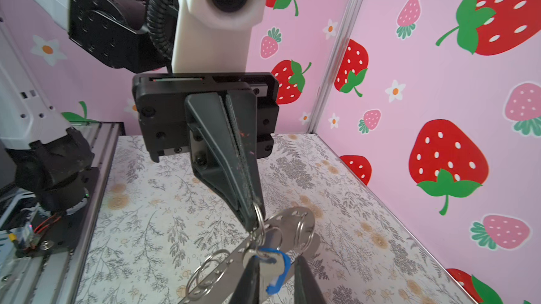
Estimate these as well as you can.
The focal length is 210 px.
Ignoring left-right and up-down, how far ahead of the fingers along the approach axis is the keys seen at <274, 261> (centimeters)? Approx. 1.7 centimeters
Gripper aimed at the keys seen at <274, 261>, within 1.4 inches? Yes
